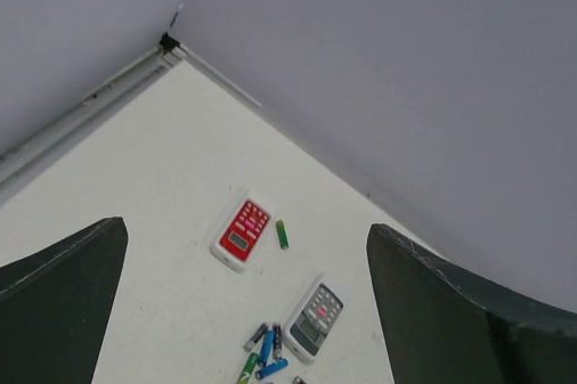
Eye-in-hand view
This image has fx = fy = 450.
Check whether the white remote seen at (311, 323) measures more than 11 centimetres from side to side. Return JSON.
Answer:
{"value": false}
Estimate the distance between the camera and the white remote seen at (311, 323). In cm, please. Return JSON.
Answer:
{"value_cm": 56.6}
